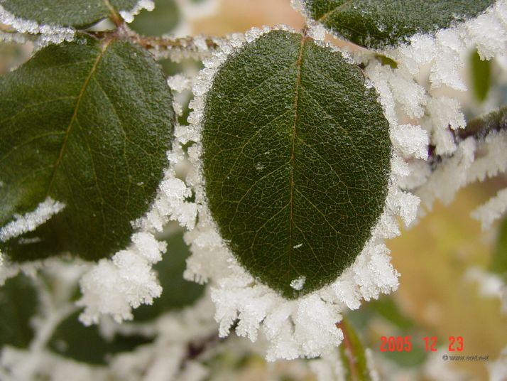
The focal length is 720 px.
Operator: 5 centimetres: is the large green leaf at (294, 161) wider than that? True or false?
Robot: False.
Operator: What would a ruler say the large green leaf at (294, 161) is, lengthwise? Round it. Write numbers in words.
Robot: Four centimetres.
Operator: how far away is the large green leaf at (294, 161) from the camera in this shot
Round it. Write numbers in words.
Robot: Nine centimetres.
